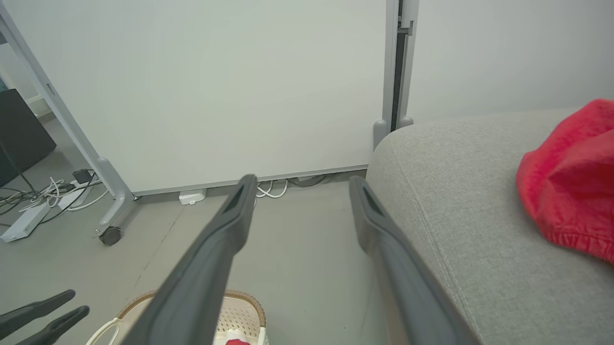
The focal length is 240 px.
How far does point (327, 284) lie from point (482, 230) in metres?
0.42

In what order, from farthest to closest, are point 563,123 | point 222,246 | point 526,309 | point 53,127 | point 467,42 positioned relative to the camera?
point 53,127
point 467,42
point 563,123
point 526,309
point 222,246

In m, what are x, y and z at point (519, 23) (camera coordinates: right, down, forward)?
(0.547, -0.374, 0.557)

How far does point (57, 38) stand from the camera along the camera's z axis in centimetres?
57.7

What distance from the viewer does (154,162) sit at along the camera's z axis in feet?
2.65

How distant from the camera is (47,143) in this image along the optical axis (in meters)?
1.71

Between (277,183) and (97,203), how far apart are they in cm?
80.5

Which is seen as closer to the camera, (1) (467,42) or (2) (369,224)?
(2) (369,224)

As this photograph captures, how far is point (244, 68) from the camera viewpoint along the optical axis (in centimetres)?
63.1

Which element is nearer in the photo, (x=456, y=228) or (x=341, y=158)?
(x=456, y=228)

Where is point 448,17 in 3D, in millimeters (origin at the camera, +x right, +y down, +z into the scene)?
(356, -378, 557)

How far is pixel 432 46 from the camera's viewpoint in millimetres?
596

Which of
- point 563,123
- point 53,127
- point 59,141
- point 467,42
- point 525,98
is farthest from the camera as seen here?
point 53,127

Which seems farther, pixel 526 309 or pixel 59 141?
pixel 59 141

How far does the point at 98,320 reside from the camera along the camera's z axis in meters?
0.57

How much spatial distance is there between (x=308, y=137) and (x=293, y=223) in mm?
279

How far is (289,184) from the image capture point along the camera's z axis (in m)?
0.91

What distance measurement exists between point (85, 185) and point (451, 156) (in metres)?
1.50

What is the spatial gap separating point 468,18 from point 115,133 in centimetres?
106.8

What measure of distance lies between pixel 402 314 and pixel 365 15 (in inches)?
26.14

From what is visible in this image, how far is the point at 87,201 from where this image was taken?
1.03 meters

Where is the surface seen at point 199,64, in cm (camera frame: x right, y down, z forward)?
(-28.3, -28.6, 62.5)

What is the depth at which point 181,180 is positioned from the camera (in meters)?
0.85
